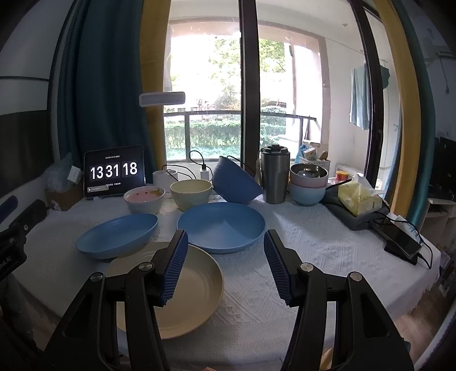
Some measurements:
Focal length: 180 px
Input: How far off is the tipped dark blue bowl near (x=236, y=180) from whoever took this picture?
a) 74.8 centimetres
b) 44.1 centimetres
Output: b
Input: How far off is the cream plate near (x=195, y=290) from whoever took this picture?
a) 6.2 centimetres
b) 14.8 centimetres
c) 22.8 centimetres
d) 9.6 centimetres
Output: c
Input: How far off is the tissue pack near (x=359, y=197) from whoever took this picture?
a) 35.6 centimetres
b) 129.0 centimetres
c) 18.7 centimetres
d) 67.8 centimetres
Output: a
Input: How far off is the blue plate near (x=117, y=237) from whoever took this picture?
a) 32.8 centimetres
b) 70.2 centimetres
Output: a
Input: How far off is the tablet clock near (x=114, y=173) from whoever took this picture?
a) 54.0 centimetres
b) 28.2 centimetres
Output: a
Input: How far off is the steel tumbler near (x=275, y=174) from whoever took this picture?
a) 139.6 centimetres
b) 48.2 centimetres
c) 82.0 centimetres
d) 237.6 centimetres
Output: b
